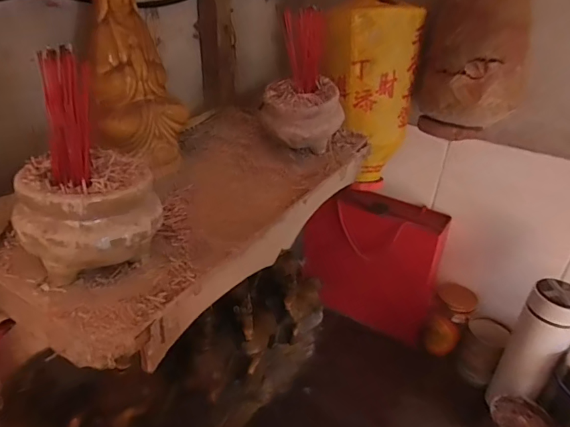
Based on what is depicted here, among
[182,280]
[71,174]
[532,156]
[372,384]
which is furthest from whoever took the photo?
[372,384]

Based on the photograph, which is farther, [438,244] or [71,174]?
[438,244]

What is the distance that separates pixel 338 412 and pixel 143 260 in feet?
1.61

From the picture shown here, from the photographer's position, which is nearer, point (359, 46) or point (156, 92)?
point (156, 92)

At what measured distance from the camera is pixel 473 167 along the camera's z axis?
0.72 metres

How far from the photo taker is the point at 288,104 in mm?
467

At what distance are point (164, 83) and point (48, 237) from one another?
0.24 meters

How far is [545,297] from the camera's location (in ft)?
1.98

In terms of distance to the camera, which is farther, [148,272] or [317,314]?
[317,314]

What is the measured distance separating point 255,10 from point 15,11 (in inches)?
14.66

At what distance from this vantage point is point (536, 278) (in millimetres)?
720

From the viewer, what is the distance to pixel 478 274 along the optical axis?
78.2cm

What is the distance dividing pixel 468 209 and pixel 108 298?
0.62 metres

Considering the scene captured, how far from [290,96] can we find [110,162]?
0.23 meters

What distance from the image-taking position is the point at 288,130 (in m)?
0.48

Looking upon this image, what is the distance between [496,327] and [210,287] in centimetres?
55.6

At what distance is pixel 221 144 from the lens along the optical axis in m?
0.54

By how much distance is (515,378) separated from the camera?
0.66m

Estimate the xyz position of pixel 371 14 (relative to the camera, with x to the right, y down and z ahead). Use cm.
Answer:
(10.2, -23.5, 53.7)

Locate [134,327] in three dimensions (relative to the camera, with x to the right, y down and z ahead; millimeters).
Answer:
(-94, 71, 272)

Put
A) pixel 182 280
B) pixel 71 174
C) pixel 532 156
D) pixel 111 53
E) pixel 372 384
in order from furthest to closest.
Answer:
pixel 372 384 > pixel 532 156 > pixel 111 53 > pixel 182 280 > pixel 71 174

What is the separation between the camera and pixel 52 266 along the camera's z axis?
0.947 feet

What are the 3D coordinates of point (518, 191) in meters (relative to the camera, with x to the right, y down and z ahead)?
(0.343, -0.033, 0.687)
